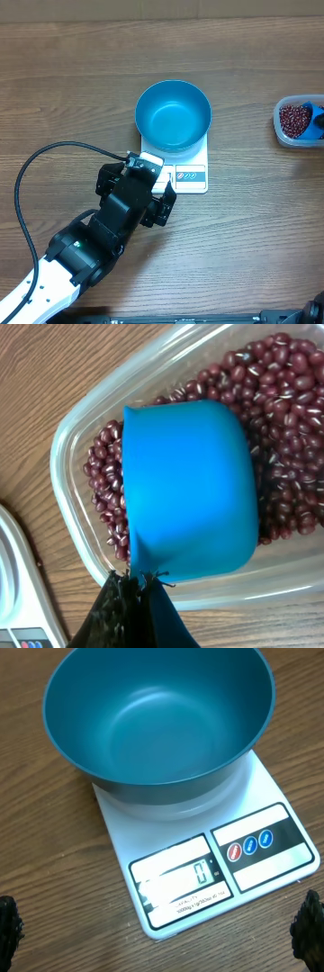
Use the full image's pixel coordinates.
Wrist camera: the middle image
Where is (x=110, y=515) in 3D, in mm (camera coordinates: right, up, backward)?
(-30, -17, -169)

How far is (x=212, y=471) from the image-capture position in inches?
4.43

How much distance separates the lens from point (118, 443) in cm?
15.9

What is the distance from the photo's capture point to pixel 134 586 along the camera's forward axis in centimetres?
8.3

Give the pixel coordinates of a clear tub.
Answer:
(72, 441)

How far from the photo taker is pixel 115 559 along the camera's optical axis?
17.1 cm

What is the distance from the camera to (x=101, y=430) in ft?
0.527

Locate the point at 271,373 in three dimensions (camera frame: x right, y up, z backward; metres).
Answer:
(0.048, 0.050, -0.131)

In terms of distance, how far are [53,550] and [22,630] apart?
109mm

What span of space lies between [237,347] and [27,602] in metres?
0.302

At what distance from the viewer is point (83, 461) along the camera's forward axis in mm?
171

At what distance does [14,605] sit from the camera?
12.09 inches

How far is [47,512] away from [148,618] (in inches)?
9.74

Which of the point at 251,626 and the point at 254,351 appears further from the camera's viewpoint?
the point at 251,626

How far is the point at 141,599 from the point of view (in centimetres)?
7.5

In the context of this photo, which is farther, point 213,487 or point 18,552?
point 18,552

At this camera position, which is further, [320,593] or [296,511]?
[320,593]

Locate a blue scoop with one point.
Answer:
[189, 491]

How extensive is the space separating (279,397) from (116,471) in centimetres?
8.9
